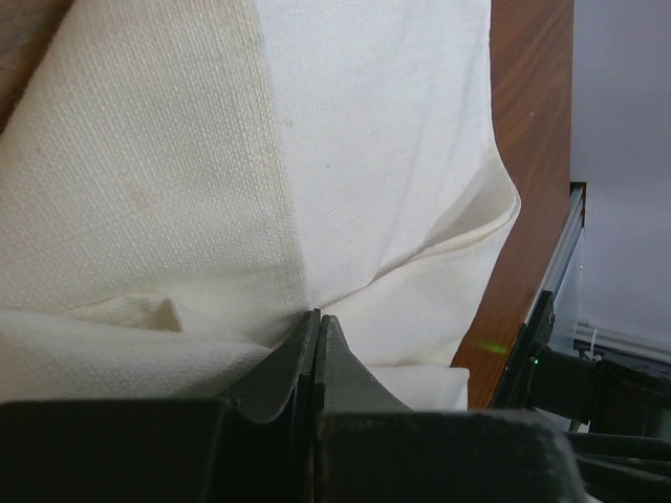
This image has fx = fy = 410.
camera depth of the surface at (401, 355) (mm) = 205
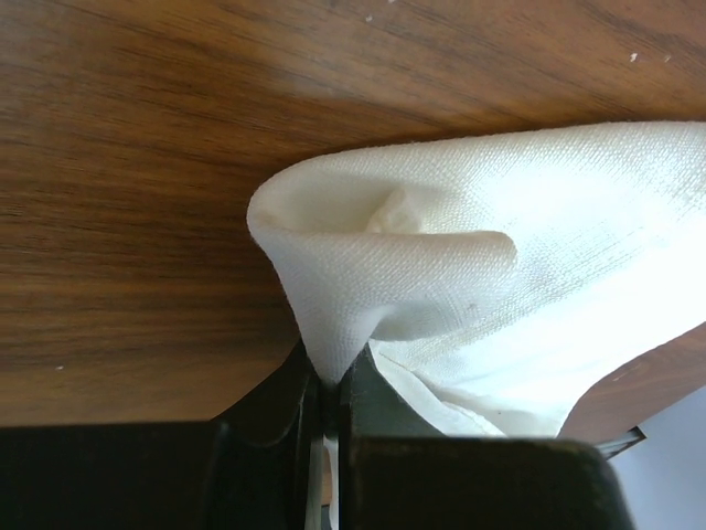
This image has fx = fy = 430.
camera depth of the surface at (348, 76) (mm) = 87
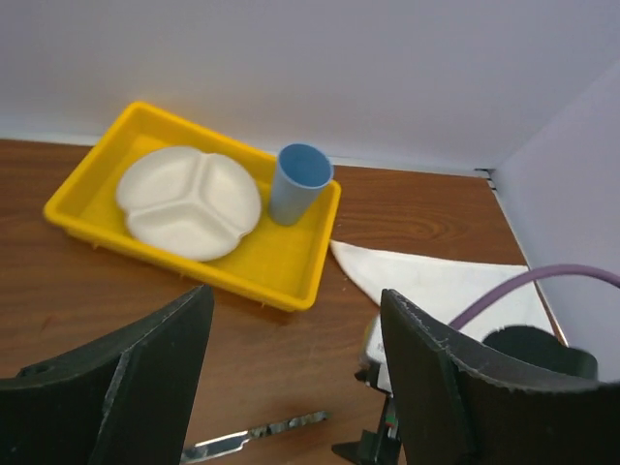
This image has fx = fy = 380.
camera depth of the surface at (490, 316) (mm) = 701
